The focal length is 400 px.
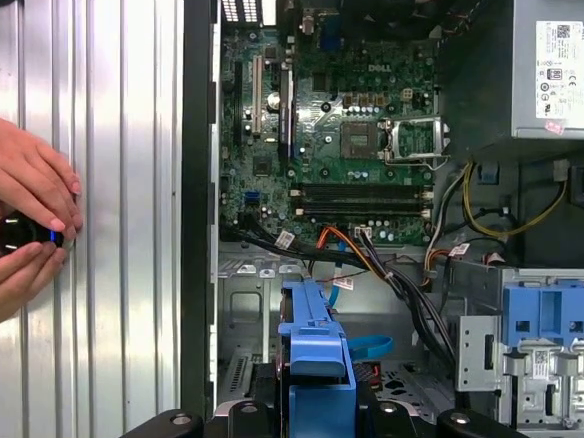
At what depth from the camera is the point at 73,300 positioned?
0.463 metres

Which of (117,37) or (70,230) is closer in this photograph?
(70,230)

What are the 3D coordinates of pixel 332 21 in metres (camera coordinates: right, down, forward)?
(0.043, -0.208, 0.422)

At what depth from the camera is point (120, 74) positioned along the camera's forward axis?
1.534 ft

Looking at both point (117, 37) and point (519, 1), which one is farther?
point (117, 37)

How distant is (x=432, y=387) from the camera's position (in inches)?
16.18

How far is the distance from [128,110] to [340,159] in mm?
256

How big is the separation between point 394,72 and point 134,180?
32.7 cm

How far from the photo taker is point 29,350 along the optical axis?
45.8 cm

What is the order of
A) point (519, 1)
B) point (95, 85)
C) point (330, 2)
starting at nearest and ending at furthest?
1. point (519, 1)
2. point (330, 2)
3. point (95, 85)

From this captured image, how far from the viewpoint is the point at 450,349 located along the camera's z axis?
1.144 ft

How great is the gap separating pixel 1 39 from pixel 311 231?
0.428 meters

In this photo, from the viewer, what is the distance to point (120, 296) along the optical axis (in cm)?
46.4

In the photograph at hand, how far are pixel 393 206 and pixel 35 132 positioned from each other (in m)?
0.427

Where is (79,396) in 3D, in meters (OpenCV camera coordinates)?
(-0.253, 0.212, 0.459)

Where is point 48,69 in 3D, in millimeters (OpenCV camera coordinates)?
(-288, -177, 464)

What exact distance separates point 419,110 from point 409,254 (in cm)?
16.6

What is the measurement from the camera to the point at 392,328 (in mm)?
473

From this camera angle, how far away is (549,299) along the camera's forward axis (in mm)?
309

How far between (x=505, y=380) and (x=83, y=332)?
1.454 ft

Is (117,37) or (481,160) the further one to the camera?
(117,37)

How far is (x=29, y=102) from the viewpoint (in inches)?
18.20

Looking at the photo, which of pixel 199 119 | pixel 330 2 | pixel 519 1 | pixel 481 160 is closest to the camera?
pixel 199 119
